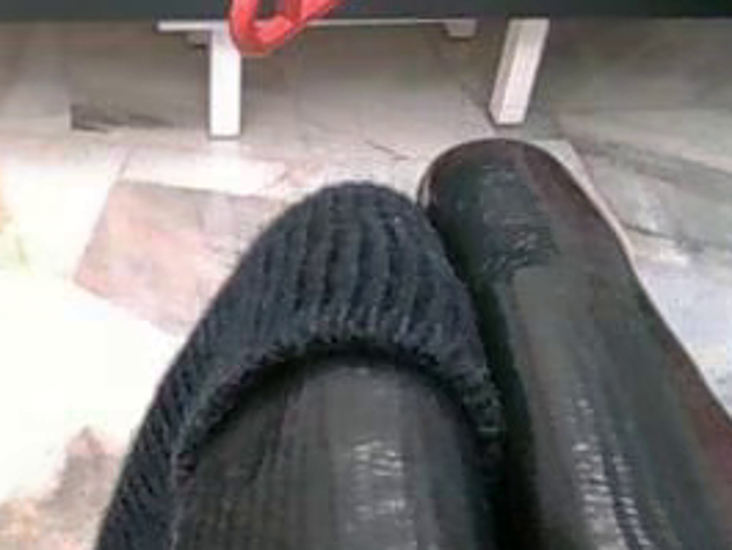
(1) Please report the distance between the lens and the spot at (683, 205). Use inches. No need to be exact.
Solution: Roughly 57 in.
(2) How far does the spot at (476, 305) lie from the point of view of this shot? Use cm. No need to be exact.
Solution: Looks like 7 cm.
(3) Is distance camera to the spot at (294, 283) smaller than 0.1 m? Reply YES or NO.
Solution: YES
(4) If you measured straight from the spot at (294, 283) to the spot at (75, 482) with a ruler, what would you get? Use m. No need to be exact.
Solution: 1.00 m or so.
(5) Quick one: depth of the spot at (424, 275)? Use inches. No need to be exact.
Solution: The depth is 3 in.
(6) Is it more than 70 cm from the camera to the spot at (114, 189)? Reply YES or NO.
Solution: YES
